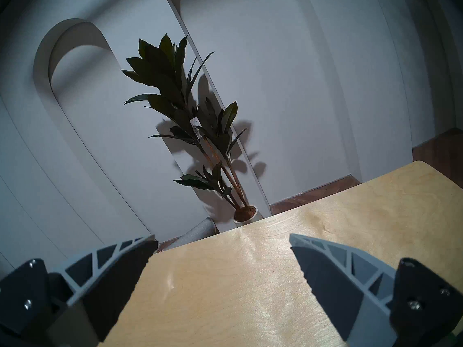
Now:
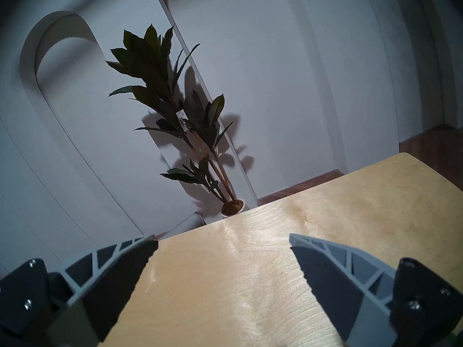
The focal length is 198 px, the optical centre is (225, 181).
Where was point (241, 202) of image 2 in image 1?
[253, 208]
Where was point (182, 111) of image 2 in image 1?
[196, 118]
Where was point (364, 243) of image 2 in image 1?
[382, 252]
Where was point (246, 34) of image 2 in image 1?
[258, 41]
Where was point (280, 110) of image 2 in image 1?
[292, 116]
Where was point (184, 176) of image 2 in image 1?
[197, 182]
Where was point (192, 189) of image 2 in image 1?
[205, 195]
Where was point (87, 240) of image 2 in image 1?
[101, 244]
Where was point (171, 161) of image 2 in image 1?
[184, 168]
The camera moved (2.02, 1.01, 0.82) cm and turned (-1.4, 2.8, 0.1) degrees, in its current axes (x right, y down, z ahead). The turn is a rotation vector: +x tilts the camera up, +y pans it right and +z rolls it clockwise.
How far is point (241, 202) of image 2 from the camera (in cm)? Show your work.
Match in image 1: (253, 208)
Lens distortion: small
Without the rotation = (253, 208) rotated by (1.4, -2.8, -0.1) degrees = (243, 203)
Shift in x = 243 − 241 = 2 px, too small to triangulate
Depth by eye ≈ 158.4 cm
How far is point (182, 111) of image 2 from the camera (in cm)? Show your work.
Match in image 1: (196, 118)
Lens distortion: small
Without the rotation = (196, 118) rotated by (1.4, -2.8, -0.1) degrees = (186, 112)
Shift in x = 186 − 182 = 4 px, too small to triangulate
Depth by eye ≈ 120.9 cm
